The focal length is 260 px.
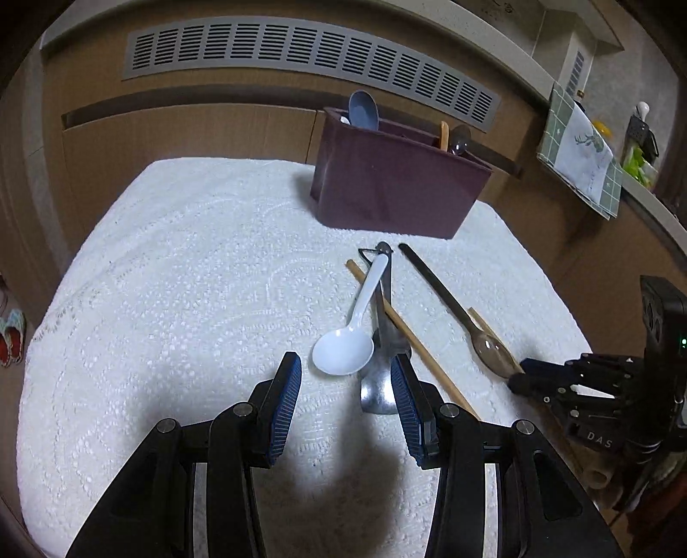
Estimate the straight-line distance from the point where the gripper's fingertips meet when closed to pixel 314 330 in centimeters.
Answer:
4.5

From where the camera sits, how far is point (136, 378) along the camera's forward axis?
0.361 feet

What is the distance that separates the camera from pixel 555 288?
0.696m

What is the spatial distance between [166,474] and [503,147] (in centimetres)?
57.9

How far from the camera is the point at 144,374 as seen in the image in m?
0.114

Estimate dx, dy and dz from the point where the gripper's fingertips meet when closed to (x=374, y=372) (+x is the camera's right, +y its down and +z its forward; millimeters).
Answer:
(19, 16, 26)

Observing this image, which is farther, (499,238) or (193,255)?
(499,238)

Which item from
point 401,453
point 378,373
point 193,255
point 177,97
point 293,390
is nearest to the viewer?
point 293,390

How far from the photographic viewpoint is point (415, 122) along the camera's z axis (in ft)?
1.106

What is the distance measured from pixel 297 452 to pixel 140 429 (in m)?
0.087

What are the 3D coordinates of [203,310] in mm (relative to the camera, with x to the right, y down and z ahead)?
(-92, 14, 155)

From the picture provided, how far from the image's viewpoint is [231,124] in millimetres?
289

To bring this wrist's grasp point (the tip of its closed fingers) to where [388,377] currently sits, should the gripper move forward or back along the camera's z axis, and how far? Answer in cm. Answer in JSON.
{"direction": "forward", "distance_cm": 2.5}

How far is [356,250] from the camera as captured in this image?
0.243 m

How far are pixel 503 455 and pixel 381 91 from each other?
407mm

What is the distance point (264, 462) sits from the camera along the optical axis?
0.210 feet

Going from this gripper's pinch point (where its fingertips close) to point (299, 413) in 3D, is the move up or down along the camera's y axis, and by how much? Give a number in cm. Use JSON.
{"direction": "down", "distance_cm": 3.2}

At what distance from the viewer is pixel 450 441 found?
6.4 centimetres

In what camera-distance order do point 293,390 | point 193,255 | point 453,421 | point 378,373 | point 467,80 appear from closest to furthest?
point 453,421, point 293,390, point 378,373, point 193,255, point 467,80

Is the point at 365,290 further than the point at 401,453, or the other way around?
the point at 365,290

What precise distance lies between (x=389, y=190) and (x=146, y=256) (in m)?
0.225

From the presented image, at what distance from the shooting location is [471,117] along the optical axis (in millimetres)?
334

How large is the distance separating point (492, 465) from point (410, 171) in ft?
0.817

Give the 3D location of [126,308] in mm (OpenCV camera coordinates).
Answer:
(-149, 13, 135)

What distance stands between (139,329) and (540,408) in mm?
313

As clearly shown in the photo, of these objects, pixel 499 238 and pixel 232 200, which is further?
pixel 499 238

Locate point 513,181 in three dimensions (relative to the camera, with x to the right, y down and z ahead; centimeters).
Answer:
(35.8, -23.1, 44.0)
